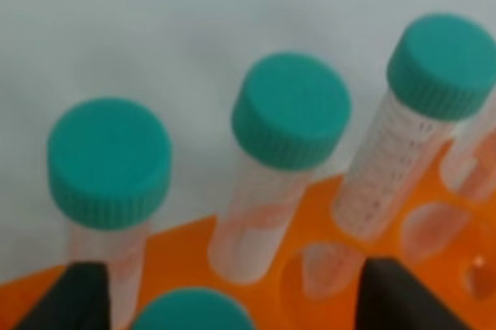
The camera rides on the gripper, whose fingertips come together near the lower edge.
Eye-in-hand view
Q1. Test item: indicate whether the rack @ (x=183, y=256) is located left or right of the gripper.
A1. left

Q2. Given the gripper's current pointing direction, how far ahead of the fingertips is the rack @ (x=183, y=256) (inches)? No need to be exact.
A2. 2

